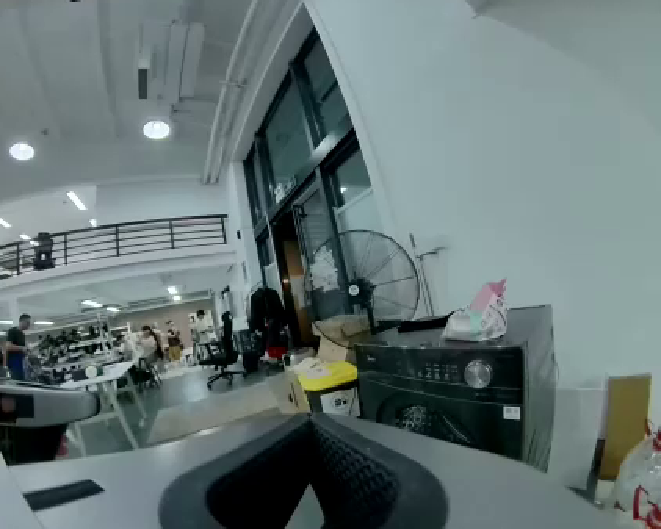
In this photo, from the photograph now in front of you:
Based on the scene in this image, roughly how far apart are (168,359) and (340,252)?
13.334 feet

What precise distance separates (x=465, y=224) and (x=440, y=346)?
35.11 inches

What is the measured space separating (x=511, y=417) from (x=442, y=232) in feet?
3.60

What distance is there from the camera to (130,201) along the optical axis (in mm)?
4032

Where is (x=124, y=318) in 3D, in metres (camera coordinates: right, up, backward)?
(-4.427, -1.043, -3.920)

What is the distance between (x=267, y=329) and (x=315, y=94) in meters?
3.49

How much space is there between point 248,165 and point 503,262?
523.2cm

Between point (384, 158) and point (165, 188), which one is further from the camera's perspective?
point (165, 188)

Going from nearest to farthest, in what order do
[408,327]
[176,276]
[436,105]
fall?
[408,327]
[436,105]
[176,276]

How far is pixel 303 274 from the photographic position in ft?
11.44

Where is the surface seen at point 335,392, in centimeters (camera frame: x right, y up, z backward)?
(4.1, -76.7, -129.2)

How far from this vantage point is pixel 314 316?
10.421ft

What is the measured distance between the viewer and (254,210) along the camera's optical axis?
480.2 cm

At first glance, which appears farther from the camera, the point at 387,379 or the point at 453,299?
the point at 453,299

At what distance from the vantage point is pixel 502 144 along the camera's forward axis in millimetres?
1001

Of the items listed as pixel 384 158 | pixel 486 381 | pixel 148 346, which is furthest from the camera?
pixel 148 346

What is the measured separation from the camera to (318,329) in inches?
87.08

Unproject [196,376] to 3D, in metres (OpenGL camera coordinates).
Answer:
(-2.456, -2.014, -3.609)

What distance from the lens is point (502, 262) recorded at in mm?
1061

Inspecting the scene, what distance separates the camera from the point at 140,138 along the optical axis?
359.3 cm

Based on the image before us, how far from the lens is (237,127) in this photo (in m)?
4.13

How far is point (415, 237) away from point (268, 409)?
213.6 centimetres
